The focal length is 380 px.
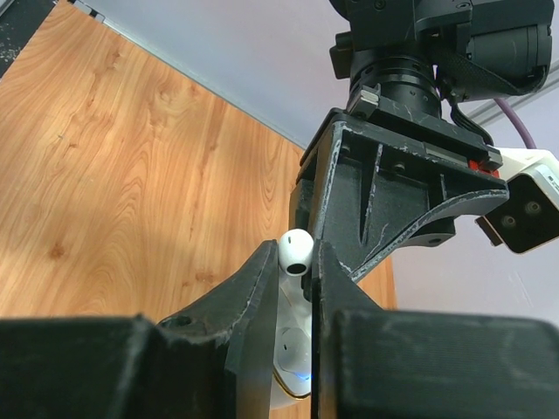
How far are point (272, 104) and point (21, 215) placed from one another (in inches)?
18.97

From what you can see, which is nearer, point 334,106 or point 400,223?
point 400,223

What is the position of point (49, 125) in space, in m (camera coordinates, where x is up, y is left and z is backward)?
(0.096, 0.261, -0.443)

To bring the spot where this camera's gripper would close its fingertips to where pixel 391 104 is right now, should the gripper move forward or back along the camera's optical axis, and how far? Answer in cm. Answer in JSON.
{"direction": "forward", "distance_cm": 3.1}

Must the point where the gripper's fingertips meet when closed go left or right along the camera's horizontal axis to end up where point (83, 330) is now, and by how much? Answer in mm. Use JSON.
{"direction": "left", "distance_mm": 22}

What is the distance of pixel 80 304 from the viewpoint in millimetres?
387

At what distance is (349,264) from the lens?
15.4 centimetres

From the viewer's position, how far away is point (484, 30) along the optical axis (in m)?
0.209

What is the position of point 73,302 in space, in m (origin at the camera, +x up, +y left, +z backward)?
(-0.092, 0.202, -0.384)

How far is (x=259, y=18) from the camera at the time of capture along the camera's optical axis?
24.04 inches

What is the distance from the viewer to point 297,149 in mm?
740

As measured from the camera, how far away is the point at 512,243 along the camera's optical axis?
0.727 feet

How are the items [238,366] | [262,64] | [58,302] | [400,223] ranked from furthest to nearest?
[262,64] → [58,302] → [400,223] → [238,366]

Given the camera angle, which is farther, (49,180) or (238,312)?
(49,180)

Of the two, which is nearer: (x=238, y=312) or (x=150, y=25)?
(x=238, y=312)

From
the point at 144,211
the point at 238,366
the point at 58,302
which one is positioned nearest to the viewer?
the point at 238,366

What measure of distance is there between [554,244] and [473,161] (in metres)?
0.493

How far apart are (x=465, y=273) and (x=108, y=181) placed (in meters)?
0.590

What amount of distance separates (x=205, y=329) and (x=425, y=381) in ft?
0.155

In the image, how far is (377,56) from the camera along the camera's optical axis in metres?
0.225

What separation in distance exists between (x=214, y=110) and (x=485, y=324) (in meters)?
0.637

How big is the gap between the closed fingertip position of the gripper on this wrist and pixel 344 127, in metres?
0.062

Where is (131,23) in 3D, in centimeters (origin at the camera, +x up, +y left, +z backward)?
(30.3, 23.9, -62.0)

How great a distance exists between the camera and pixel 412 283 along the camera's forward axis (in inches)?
28.80

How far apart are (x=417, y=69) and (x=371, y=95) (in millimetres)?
70

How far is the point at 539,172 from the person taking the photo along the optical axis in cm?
20.1

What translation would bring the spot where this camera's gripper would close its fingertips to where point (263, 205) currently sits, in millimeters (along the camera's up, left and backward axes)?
(24, 29, -462)
